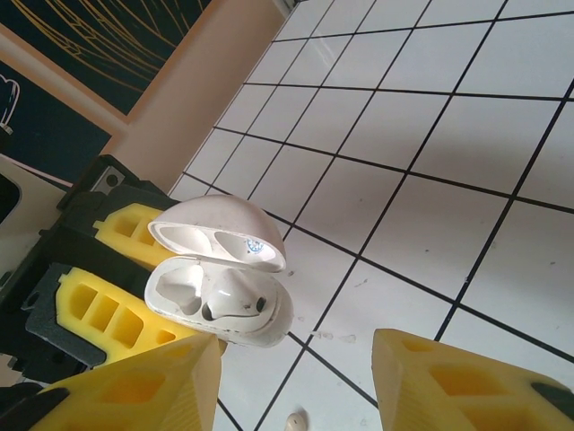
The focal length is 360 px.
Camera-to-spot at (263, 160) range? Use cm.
51.3 cm.

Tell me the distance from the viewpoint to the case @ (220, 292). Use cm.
10.5 cm.

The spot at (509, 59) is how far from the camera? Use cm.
35.1 cm.

